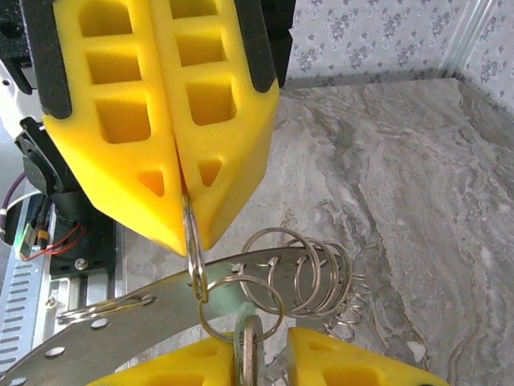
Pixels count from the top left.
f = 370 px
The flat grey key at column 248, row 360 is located 19 mm from the end effector's fingertips.
